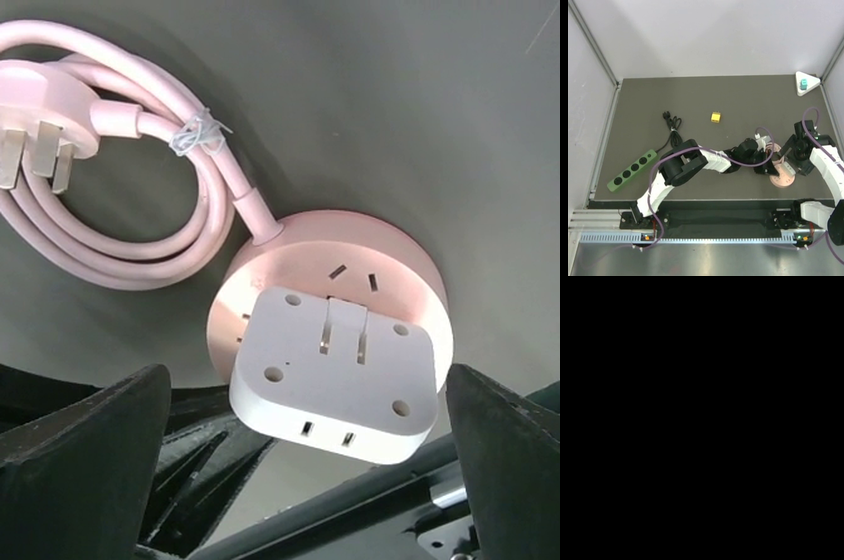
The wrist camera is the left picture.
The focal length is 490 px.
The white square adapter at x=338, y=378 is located 10mm from the end effector's fingertips.
